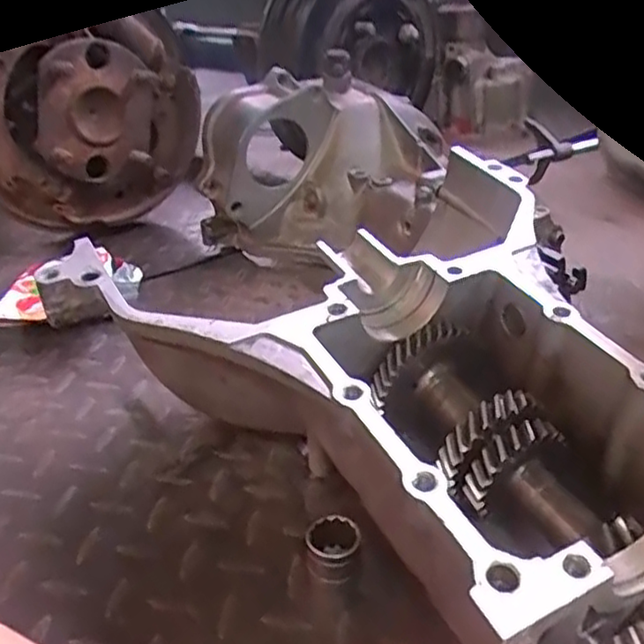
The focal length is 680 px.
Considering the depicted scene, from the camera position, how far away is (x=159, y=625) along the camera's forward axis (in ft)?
1.036

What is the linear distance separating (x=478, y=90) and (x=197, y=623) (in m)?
0.850

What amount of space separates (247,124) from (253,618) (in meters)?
0.413

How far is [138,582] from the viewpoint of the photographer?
1.102 feet

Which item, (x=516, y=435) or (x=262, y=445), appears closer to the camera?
(x=516, y=435)

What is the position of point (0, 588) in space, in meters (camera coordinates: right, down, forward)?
(-0.159, 0.132, 0.336)

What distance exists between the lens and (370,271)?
1.218 feet

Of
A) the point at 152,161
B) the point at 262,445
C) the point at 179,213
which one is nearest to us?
the point at 262,445

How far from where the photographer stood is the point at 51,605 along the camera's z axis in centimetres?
32.3

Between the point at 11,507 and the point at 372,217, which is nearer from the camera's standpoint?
the point at 11,507

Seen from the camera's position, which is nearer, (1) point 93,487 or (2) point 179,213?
(1) point 93,487

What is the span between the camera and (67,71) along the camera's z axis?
1.989 feet

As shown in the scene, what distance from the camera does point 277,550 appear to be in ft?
1.145

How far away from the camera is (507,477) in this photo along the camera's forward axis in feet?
0.988

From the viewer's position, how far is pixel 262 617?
0.318 metres

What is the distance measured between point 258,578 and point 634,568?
0.176m

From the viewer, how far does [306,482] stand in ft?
1.296

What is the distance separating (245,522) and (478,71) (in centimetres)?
80.1

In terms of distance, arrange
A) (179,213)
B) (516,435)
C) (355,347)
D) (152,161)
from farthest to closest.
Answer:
(179,213) > (152,161) > (355,347) > (516,435)

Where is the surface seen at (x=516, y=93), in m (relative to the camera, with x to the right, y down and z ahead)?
(0.284, -0.334, 0.993)

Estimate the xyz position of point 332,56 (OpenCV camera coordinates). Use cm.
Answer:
(0.9, -24.8, 63.5)

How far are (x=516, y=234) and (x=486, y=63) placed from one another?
69.1 cm

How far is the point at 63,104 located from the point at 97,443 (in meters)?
0.344
